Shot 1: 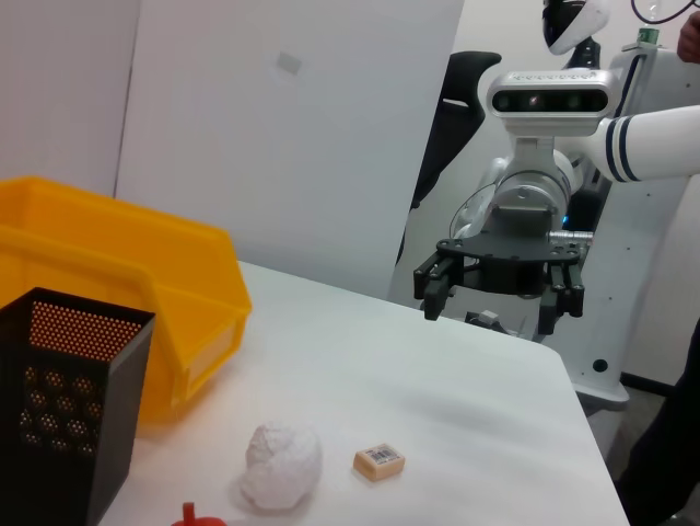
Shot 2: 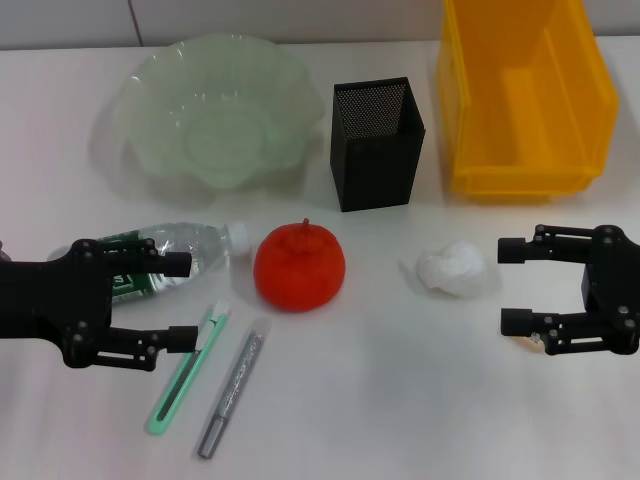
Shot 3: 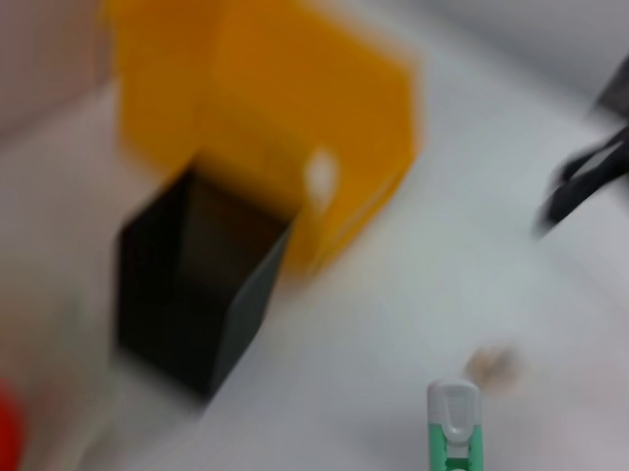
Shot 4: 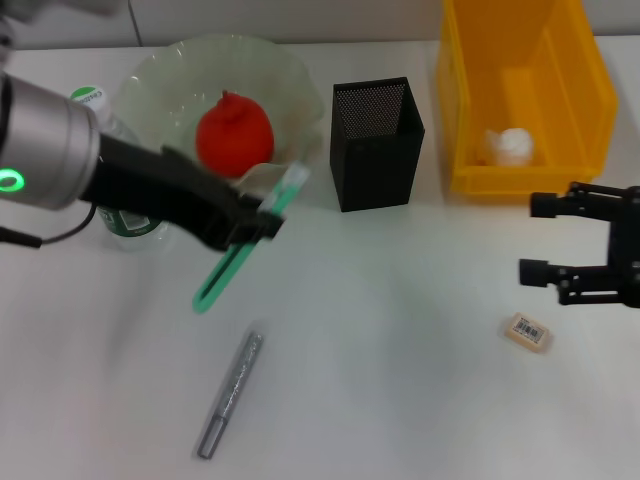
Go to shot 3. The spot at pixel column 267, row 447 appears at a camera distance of 34.6 centimeters.
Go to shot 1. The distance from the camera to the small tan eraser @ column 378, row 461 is 46.9 centimeters.
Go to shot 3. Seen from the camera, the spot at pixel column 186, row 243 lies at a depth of 31.5 centimeters.
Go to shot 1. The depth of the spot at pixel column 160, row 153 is 88.4 centimeters.
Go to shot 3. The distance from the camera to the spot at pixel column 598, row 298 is 46.8 centimeters.
